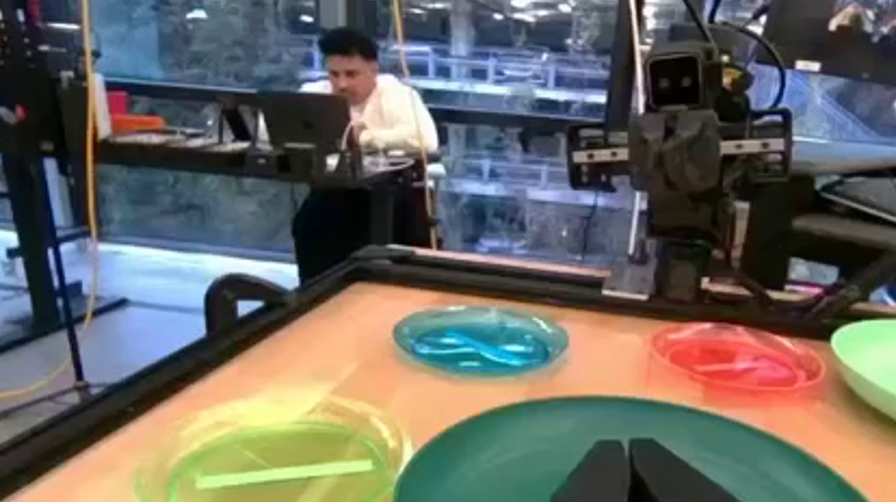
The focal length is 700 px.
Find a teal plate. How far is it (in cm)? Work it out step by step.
Location: (475, 340)
Endpoints: (394, 335), (565, 347)
Span in pixels = √((565 − 394)² + (347 − 335)²) = 171 px
Actual span ≈ 15.6 cm
Depth = focal length × actual span ÷ span in pixels = 700 × 15.6 ÷ 171 = 63.9 cm
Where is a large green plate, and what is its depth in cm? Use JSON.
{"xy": [479, 481], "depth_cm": 41.1}
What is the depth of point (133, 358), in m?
2.52
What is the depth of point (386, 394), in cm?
53.4
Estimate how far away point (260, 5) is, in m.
3.25
